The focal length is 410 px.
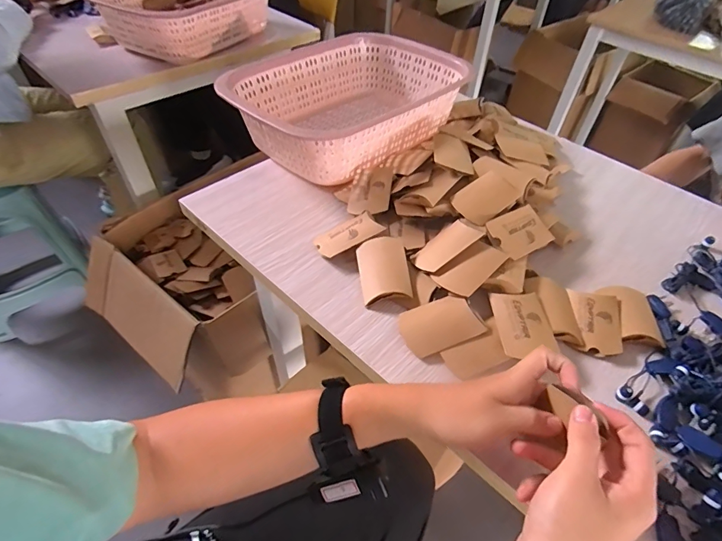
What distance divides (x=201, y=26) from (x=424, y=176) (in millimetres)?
682

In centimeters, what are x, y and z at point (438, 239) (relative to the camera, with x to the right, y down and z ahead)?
(9.7, -3.9, 50.7)

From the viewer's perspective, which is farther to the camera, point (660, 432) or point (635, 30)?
point (635, 30)

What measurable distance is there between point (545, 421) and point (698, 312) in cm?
30.2

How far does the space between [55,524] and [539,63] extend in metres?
2.43

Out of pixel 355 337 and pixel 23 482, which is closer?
pixel 23 482

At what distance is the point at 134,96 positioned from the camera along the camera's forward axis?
3.020 ft

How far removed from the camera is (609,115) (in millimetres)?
1825

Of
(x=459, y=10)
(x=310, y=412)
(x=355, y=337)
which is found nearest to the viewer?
(x=310, y=412)

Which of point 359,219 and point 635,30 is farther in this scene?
point 635,30

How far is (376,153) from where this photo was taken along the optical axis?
61.0 centimetres

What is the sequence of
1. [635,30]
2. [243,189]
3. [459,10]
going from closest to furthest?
[243,189] → [635,30] → [459,10]

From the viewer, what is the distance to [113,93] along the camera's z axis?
2.883 feet

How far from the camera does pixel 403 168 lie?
590mm

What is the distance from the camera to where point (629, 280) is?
503 millimetres

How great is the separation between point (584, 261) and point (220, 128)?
1577 mm

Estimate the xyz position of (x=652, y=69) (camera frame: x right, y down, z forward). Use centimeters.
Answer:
(124.9, -86.0, 170.3)

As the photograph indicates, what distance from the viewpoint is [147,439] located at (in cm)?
35.8

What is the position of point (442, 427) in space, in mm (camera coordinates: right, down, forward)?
(65, 124, 322)

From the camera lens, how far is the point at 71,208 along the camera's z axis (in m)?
1.71

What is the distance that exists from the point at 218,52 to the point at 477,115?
63.9 cm

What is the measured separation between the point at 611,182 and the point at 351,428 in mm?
587

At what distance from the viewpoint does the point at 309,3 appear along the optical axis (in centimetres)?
150.3
